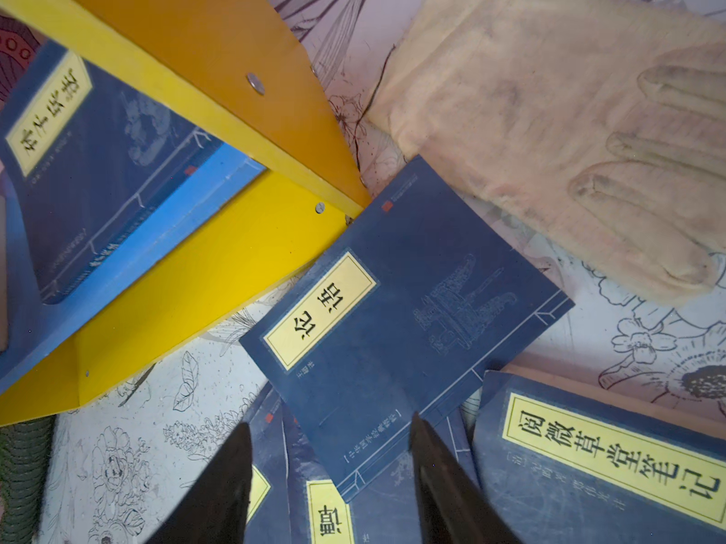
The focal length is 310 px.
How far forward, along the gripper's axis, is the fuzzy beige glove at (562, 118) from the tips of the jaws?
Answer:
15.0cm
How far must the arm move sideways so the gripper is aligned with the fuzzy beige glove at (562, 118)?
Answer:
right: 15.1cm
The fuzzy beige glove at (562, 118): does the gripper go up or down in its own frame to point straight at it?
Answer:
up
